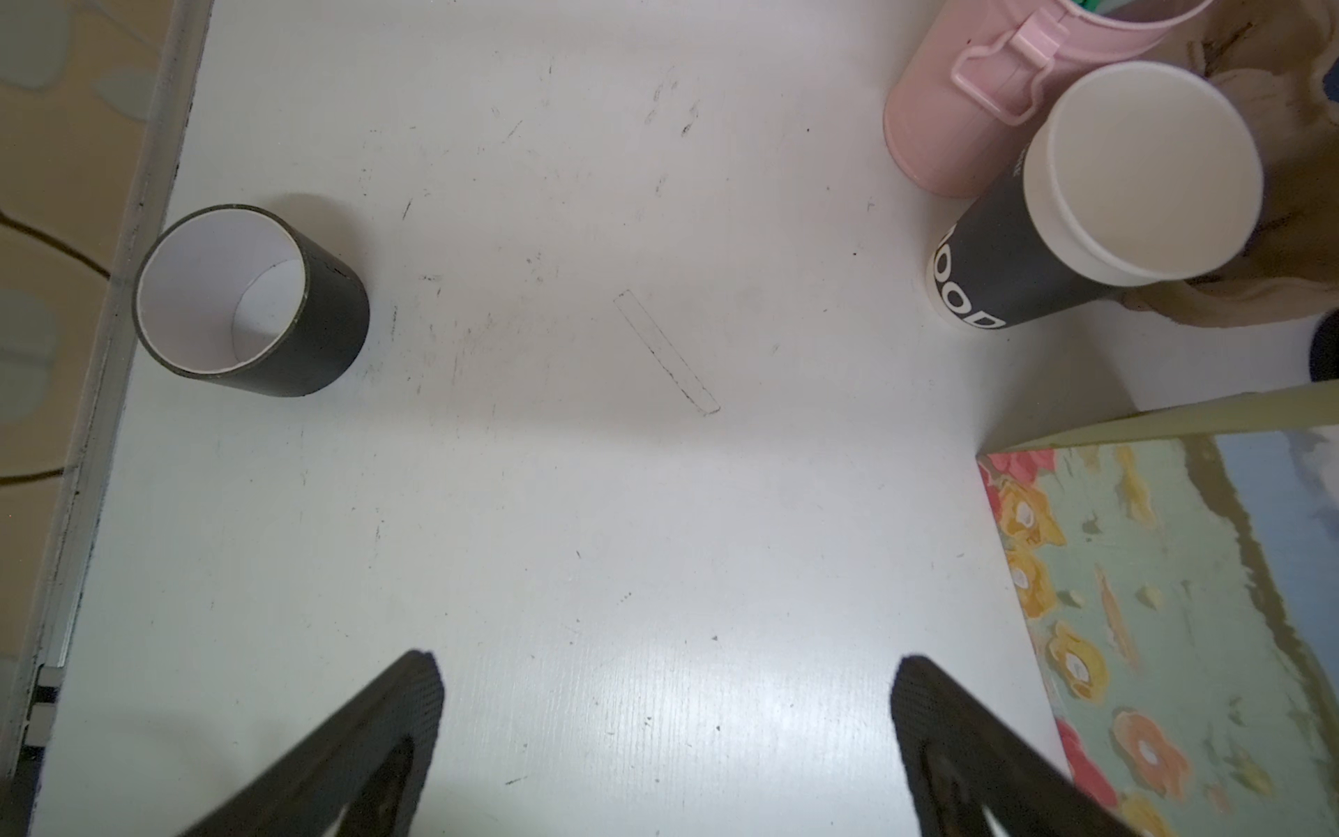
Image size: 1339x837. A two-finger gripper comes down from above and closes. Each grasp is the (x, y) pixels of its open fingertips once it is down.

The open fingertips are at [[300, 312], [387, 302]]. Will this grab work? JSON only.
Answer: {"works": true}

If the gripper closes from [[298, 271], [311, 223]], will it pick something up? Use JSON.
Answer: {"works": true}

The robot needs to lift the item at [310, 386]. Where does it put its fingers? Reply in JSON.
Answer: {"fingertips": [[279, 273], [287, 213]]}

